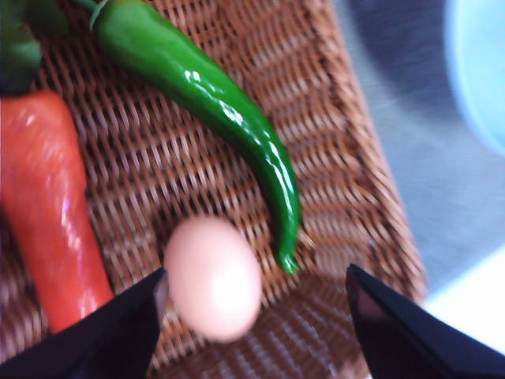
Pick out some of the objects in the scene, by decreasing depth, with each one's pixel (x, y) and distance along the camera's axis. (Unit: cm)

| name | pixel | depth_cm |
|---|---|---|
| brown wicker basket | [151, 165] | 18.9 |
| brown egg | [214, 273] | 16.1 |
| green chili pepper | [132, 33] | 15.8 |
| red pepper | [43, 201] | 14.4 |
| dark green vegetable | [20, 54] | 13.7 |

